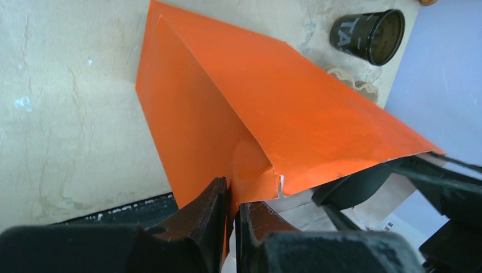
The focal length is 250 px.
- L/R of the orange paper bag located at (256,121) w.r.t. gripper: right
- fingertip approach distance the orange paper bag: 1.6 centimeters
